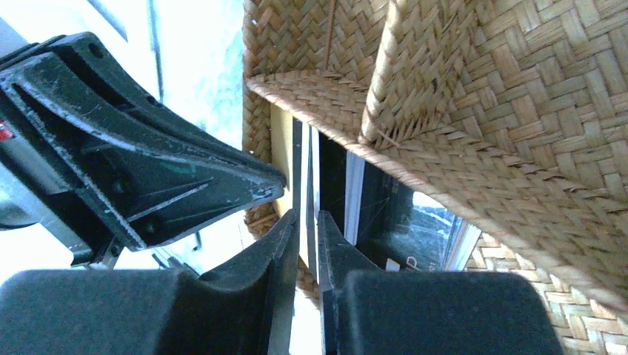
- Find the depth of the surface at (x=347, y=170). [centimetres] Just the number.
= 16.9
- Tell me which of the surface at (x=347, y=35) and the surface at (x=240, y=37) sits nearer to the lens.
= surface at (x=347, y=35)
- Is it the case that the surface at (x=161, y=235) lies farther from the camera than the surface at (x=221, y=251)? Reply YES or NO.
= NO.
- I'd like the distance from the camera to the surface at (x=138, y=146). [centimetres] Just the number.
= 14.1
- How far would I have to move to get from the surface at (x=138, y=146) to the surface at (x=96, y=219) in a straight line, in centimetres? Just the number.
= 5.3
